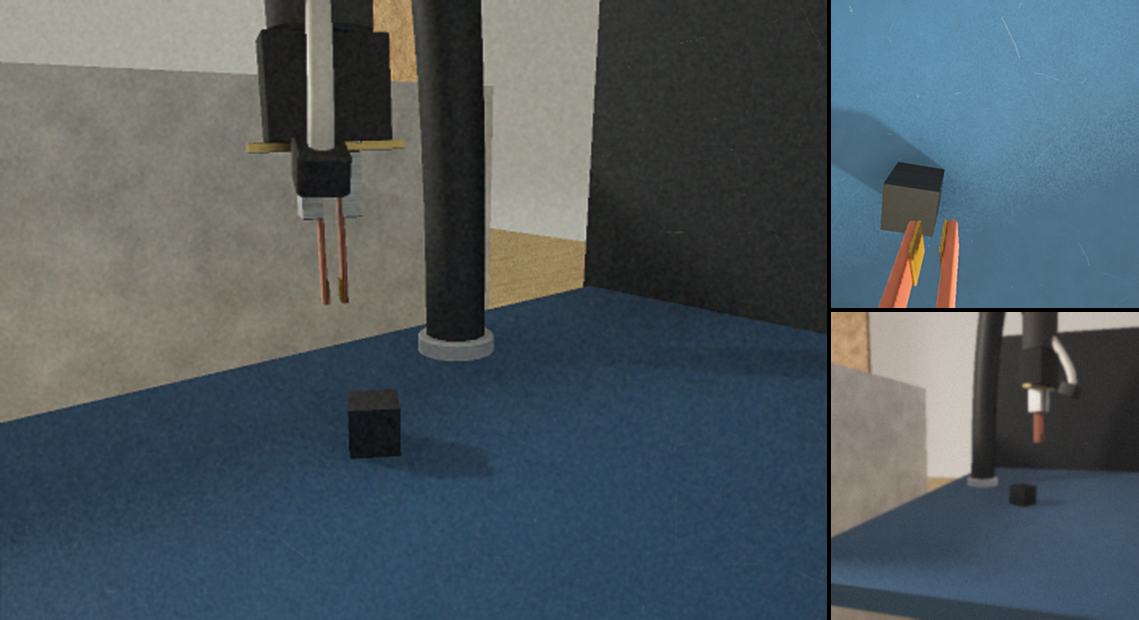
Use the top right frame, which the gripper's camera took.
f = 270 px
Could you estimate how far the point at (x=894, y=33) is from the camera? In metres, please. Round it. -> Maybe 0.20 m.
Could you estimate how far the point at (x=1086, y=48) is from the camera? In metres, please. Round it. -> Maybe 0.21 m.
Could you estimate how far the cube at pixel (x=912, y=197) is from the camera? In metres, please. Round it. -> Maybe 0.20 m.
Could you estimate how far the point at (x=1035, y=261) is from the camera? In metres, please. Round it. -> Maybe 0.28 m.
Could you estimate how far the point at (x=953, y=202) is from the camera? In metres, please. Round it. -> Maybe 0.25 m.
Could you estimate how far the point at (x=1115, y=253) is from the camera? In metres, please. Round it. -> Maybe 0.28 m.
